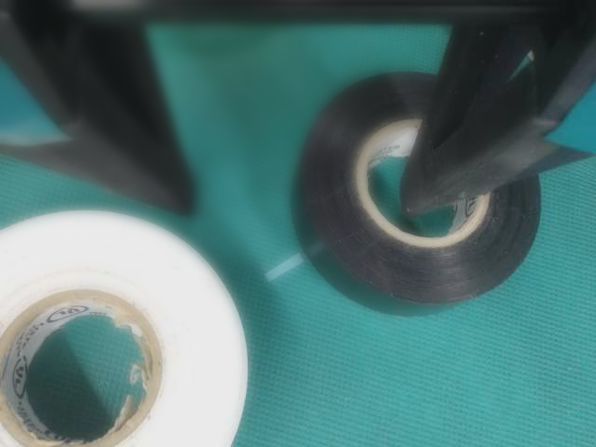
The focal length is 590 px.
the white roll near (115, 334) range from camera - 0.155 metres.
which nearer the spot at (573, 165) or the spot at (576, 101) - The spot at (576, 101).
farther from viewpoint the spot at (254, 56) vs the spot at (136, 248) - The spot at (254, 56).
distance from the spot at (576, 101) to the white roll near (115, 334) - 0.124 metres.
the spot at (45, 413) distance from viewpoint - 0.146 metres.
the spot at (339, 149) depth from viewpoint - 0.163 metres.
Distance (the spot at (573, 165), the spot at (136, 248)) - 0.141 metres.
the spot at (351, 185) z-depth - 0.160 metres.
